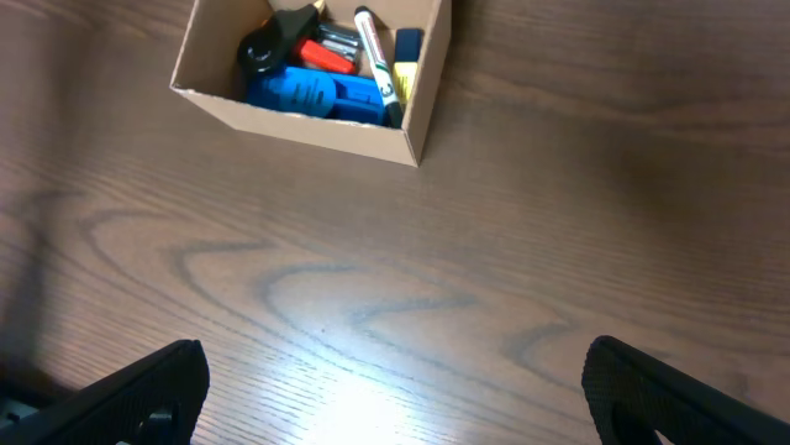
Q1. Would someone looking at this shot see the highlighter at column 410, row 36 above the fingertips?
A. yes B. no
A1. A

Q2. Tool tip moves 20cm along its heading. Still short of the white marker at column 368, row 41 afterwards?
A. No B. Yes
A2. B

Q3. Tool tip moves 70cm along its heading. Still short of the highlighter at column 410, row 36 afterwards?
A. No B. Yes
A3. A

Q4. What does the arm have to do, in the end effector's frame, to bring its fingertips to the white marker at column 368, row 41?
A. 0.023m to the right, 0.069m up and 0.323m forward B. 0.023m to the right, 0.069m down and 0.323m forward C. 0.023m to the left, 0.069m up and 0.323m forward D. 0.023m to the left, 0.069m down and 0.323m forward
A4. C

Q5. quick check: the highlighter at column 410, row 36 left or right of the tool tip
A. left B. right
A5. B

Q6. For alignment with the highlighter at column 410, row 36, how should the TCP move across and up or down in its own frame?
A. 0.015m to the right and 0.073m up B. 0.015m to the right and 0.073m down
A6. A

